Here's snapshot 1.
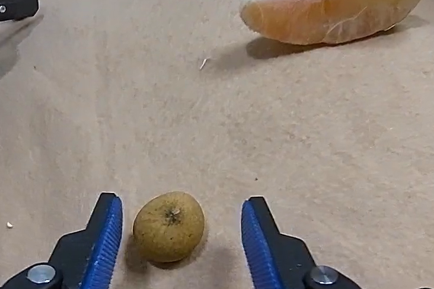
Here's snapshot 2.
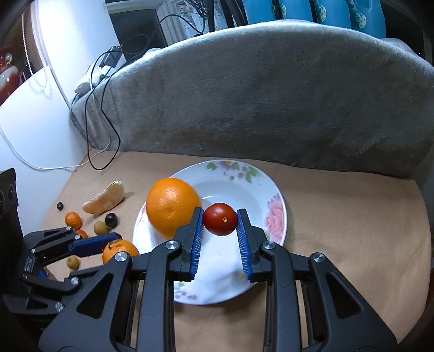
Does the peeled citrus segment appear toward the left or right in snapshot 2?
left
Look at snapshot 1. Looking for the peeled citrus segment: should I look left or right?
right
